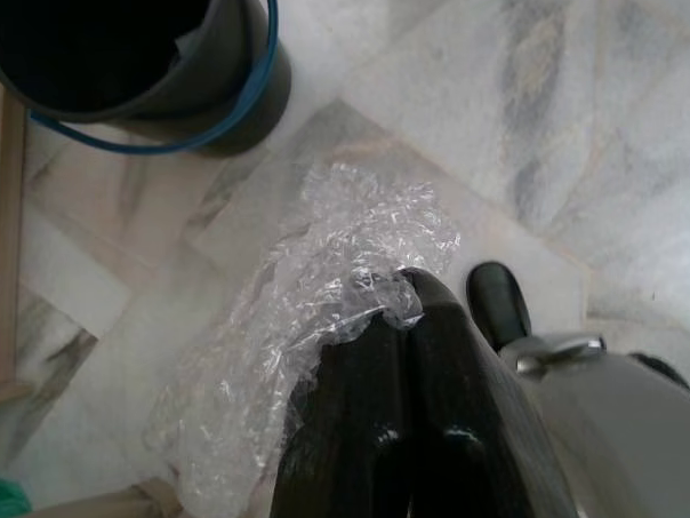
**Question:** Point [663, 150] is further than point [428, 390] by how much?
**Answer:** It's 53.0 centimetres deeper.

**Question:** Point [216, 218] is further than point [553, 108] by how much?
**Answer:** It's 11.8 centimetres deeper.

**Question:** Point [45, 184] is further than point [656, 71] by how much?
**Answer:** It's 24.1 centimetres deeper.

**Question:** Camera-to-point [575, 44] range?
**Answer:** About 61.8 centimetres from the camera.

**Question:** Give me the direct distance from point [656, 71] to point [553, 108].
**Answer:** Close to 13.3 centimetres.

